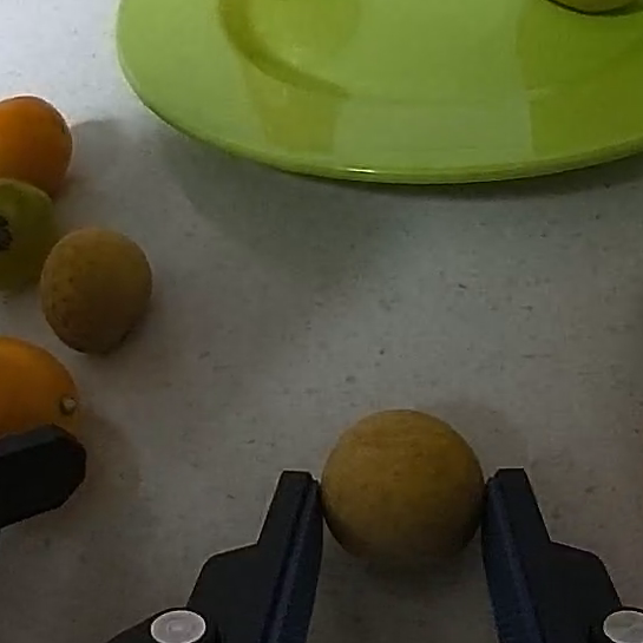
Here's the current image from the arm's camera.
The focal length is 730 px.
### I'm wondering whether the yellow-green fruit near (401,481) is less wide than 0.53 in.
nope

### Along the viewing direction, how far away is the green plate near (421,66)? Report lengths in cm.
19.7 cm

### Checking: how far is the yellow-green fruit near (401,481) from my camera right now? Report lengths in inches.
4.3 in

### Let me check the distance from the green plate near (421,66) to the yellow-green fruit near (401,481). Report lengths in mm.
127 mm

